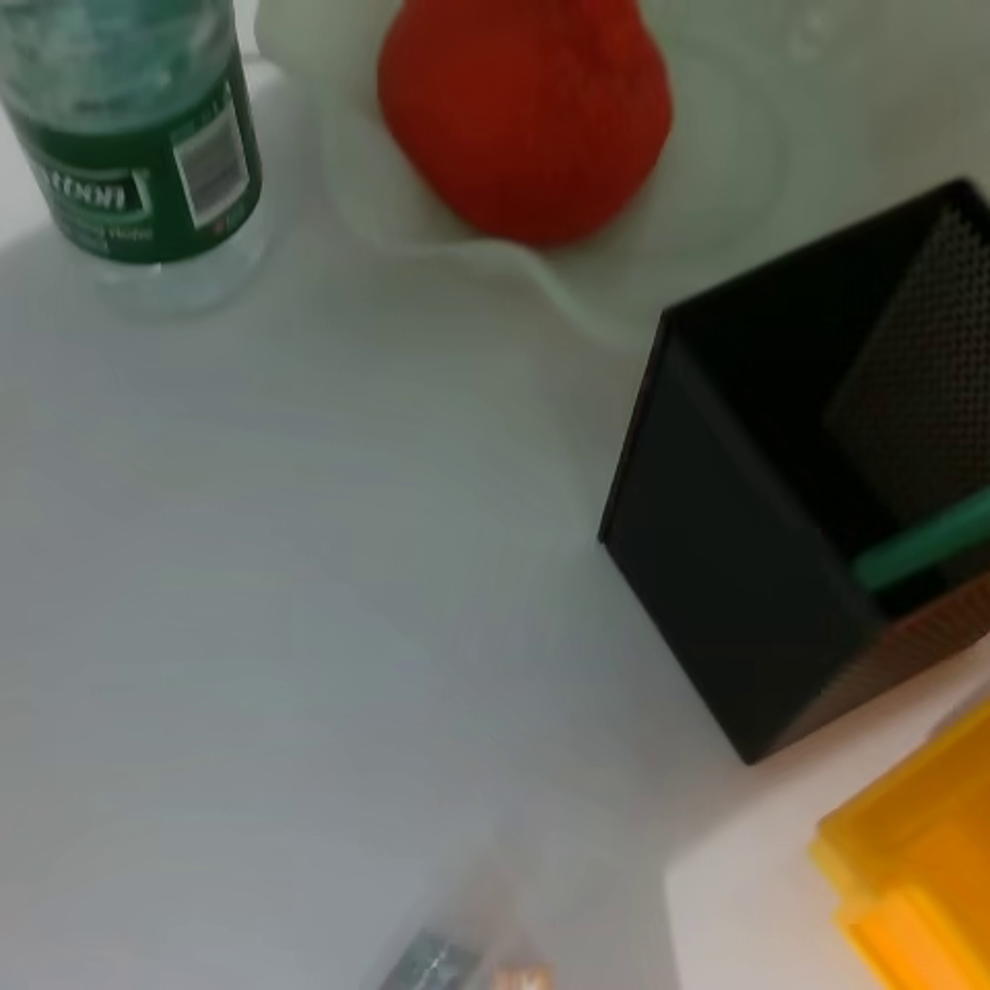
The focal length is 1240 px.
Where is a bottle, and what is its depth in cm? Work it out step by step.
Location: (139, 145)
Edges: (29, 163), (252, 123)
Apparent span = sqrt((252 - 29)^2 + (163 - 123)^2) = 227 px
Actual span ≈ 5.6 cm
Distance = focal length * actual span / apparent span = 1240 * 5.6 / 227 = 30.6 cm
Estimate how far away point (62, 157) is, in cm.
30.3
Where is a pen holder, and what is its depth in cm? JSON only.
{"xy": [797, 559], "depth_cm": 23.4}
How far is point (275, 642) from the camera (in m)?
0.318
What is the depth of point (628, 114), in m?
0.339
